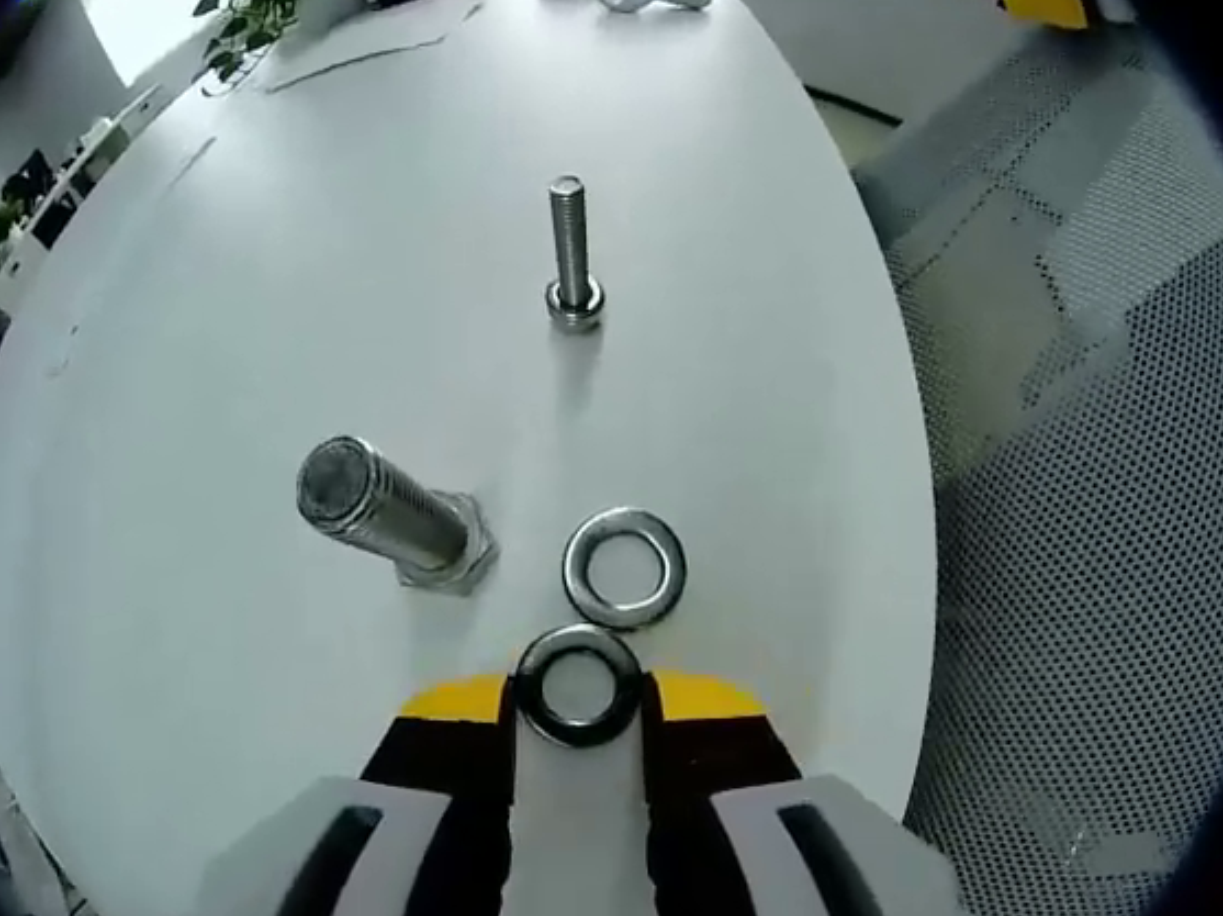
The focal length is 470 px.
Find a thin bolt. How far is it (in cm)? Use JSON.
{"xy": [569, 194], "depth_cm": 10.4}
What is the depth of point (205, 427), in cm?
16.2
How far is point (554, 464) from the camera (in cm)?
14.6
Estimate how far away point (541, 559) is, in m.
0.137
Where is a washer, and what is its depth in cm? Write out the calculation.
Pixel: (622, 519)
Endpoints: (563, 568), (686, 568)
Span in pixels = 686 − 563 = 123 px
Physical span ≈ 3.6 cm
Distance from the camera = focal length × physical span / span in pixels = 470 × 3.6 / 123 = 13.8 cm
